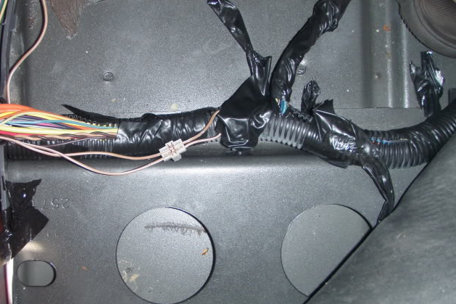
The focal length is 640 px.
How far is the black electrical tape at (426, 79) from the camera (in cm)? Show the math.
Edge pixels: (420, 52), (438, 111)
True size ≈ 3.9 cm
Size in the image = √((438 − 420)² + (111 − 52)²) = 62 px
Depth = focal length × true size / size in the image = 640 × 3.9 / 62 = 40.3 cm
